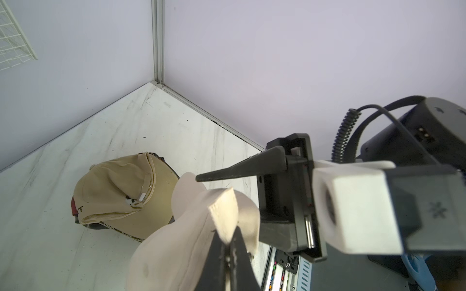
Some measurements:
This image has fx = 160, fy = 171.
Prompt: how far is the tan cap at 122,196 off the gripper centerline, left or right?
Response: From here, 27.1 cm left.

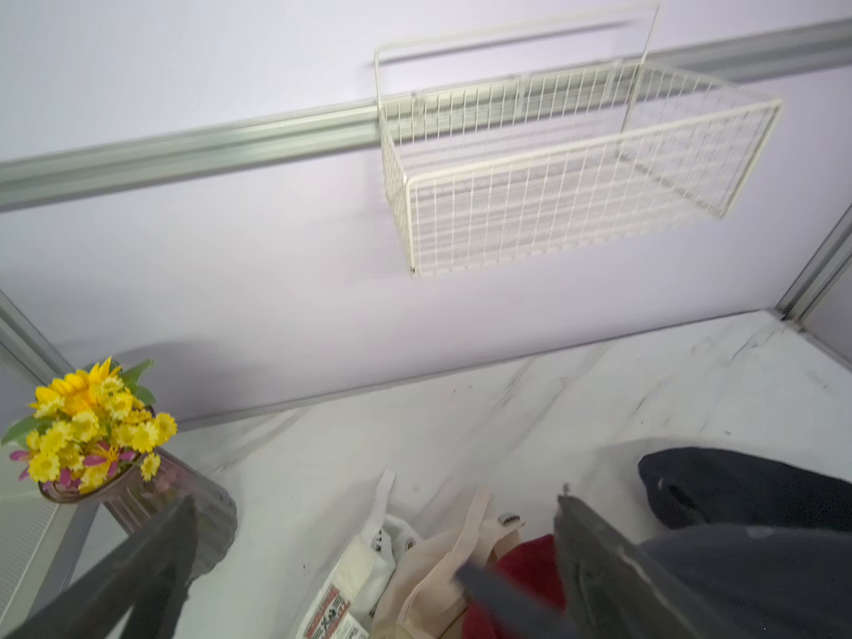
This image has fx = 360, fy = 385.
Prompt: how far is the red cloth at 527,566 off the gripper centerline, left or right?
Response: From here, 14.0 cm right.

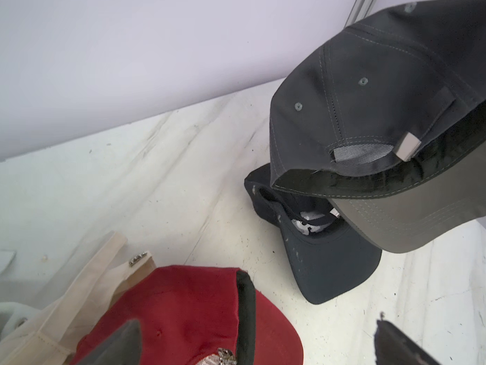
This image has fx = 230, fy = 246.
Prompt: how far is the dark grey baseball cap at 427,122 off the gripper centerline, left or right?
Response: From here, 13.4 cm right.

